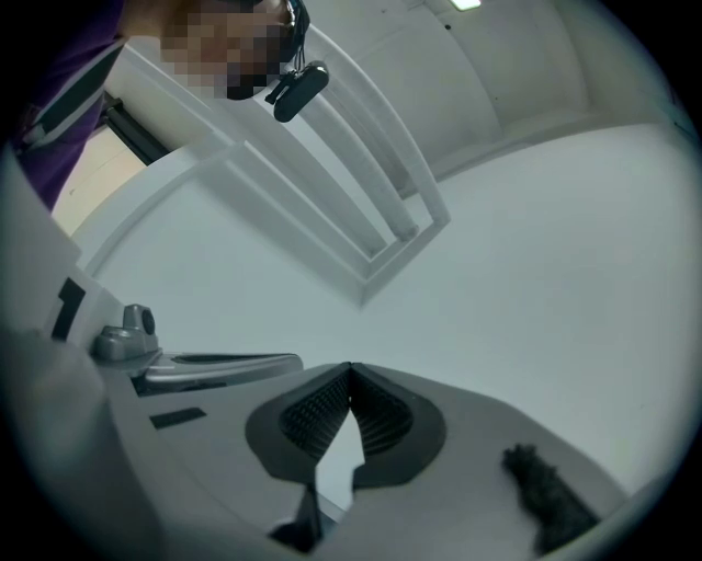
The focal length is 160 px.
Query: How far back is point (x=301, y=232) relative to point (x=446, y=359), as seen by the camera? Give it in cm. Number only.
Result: 24.7
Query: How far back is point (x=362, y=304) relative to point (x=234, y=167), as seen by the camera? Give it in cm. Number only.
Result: 36.5
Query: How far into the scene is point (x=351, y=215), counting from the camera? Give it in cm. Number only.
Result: 91.2
